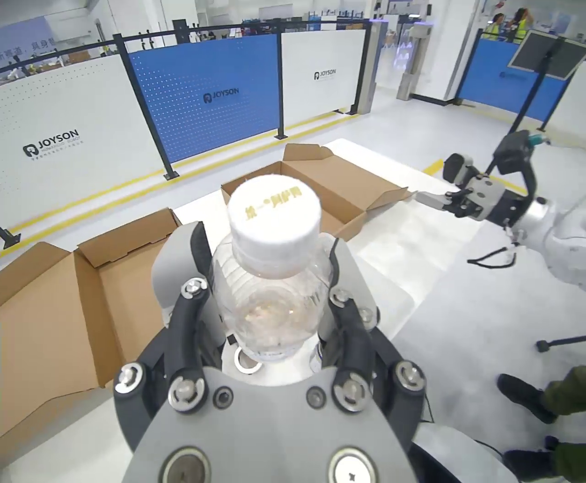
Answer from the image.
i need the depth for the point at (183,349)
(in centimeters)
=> about 7.1cm
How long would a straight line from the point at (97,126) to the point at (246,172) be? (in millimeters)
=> about 1314mm
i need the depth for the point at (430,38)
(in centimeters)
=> about 328.6cm
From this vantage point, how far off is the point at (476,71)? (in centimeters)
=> about 328.3cm
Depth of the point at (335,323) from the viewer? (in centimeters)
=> about 8.7cm
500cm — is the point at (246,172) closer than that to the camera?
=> yes
